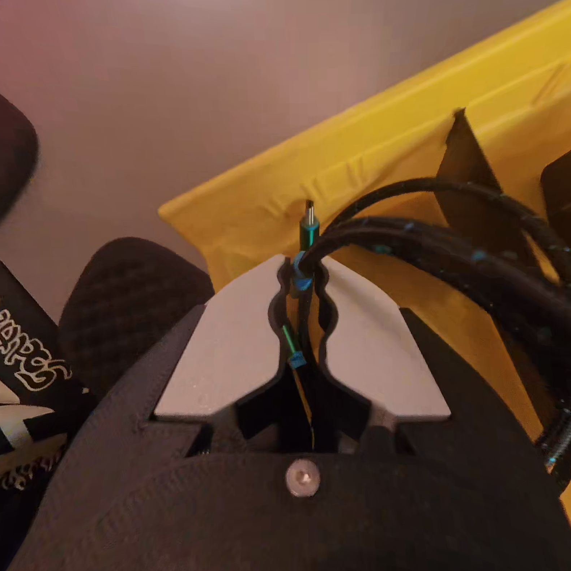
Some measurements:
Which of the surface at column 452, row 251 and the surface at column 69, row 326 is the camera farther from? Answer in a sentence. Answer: Looking at the surface at column 452, row 251 and the surface at column 69, row 326, the one further back is the surface at column 69, row 326.
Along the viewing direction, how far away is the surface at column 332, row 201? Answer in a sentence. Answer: From the lens, the surface at column 332, row 201 is about 16.3 centimeters away.
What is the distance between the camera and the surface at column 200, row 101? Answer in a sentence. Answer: The depth of the surface at column 200, row 101 is 24.9 centimeters.
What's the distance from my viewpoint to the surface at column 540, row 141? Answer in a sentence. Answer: The photo places the surface at column 540, row 141 at a depth of 16.5 centimeters.
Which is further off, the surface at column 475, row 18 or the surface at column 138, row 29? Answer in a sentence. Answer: As for the surface at column 475, row 18 and the surface at column 138, row 29, the farther away is the surface at column 138, row 29.
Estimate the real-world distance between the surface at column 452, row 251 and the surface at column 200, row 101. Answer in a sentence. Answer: The direct distance between the surface at column 452, row 251 and the surface at column 200, row 101 works out to 26.3 centimeters.
